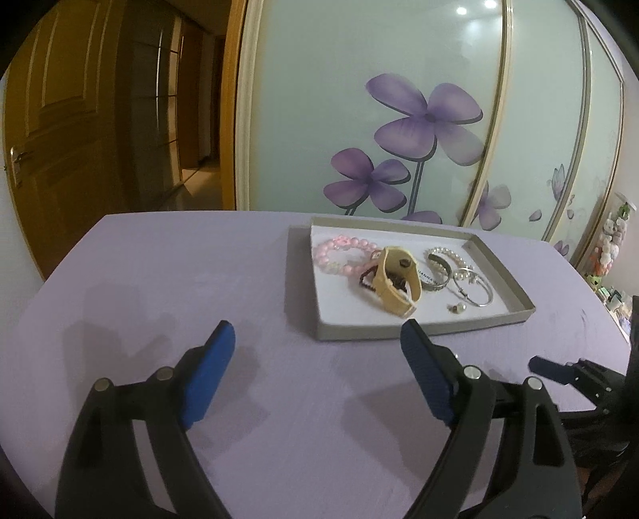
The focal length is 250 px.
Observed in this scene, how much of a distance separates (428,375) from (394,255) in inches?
8.10

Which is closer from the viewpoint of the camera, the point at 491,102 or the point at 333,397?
the point at 333,397

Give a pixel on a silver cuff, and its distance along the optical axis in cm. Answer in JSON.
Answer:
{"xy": [437, 275], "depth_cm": 30.7}

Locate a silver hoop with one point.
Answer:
(475, 291)

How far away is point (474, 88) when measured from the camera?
524 mm

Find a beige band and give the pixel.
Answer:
[399,280]

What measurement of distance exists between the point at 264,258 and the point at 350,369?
0.557 feet

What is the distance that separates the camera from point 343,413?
0.517ft

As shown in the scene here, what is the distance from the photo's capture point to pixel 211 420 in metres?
0.14

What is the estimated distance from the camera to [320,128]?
2.004ft

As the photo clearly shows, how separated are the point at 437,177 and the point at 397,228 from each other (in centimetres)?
51.7

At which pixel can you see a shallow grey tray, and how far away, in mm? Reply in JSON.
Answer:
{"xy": [363, 330], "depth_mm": 202}

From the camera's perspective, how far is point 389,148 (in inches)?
25.92

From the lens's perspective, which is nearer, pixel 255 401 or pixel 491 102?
pixel 255 401

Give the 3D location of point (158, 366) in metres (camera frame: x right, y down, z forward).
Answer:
(-0.137, 0.090, 0.162)

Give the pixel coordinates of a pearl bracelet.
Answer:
(451, 255)

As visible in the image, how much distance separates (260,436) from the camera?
13.6cm

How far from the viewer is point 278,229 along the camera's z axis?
1.172 feet

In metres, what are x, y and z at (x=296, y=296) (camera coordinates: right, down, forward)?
(-0.024, 0.038, 0.253)

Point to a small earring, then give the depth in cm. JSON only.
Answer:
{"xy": [457, 308], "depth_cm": 24.9}

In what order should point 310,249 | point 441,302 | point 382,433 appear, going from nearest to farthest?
point 382,433
point 441,302
point 310,249

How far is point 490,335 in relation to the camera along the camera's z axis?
227mm

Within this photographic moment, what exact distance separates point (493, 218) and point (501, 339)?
0.92 metres
